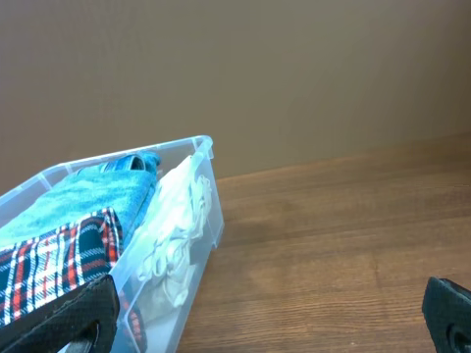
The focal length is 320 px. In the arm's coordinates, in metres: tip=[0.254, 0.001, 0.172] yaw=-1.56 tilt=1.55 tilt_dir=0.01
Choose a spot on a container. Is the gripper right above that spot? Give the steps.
Container: pixel (162, 329)
Going straight down, the gripper lands: below the picture
Error right in the picture ≈ -0.140 m
Error up in the picture ≈ 0.126 m
Picture right, in the arm's axes = (cos(yaw), sin(yaw)) = (cos(-1.56), sin(-1.56)) = (0.011, -1.000)
Picture up, in the arm's axes = (-sin(yaw), cos(yaw)) = (1.000, 0.011)
Move = error right · picture right + error up · picture up = -0.140 · (0.011, -1.000) + 0.126 · (1.000, 0.011) = (0.124, 0.141) m
New position = tip + move = (0.254, 0.001) + (0.124, 0.141) = (0.378, 0.142) m
Length of the move = √(0.124² + 0.141²) = 0.188 m
Lined up (within 0.02 m)? 0.188 ≥ 0.02, so no
